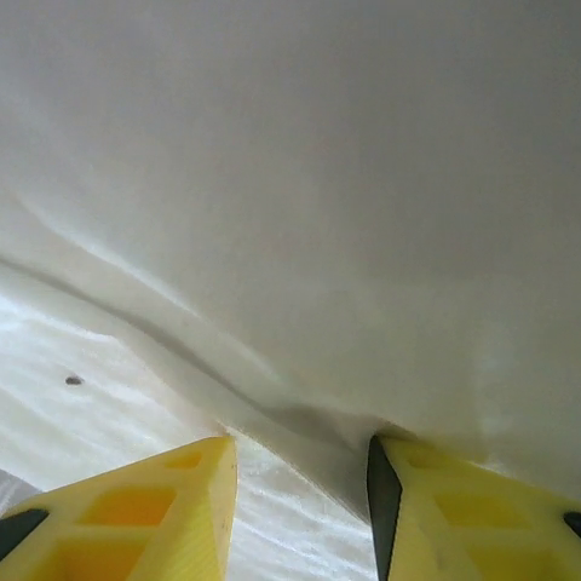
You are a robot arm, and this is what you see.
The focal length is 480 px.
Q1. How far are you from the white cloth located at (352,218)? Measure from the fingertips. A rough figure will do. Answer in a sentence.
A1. From the end effector fingertips to the white cloth located at (352,218) it is 5 cm.

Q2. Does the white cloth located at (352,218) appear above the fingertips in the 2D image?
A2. Yes.

